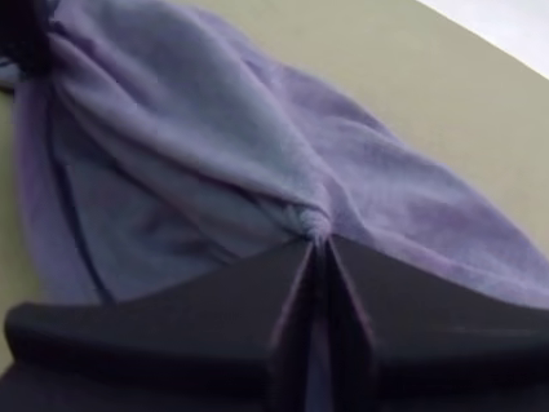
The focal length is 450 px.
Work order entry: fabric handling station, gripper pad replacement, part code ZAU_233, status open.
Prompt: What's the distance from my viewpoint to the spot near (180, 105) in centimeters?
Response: 15.4

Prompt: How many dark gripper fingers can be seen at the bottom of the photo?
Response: There are two dark gripper fingers.

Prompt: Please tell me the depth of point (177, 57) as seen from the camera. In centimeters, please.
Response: 16.6

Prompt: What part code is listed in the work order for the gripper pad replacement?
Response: ZAU_233

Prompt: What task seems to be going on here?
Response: A gripper seems to be handling a piece of fabric, perhaps to lift, spread or fold it.

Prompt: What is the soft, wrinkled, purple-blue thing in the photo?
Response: It is a piece of fabric, possibly a garment or a towel.

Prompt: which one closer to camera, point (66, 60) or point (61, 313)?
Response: point (61, 313)

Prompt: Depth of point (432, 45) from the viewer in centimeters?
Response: 32.6

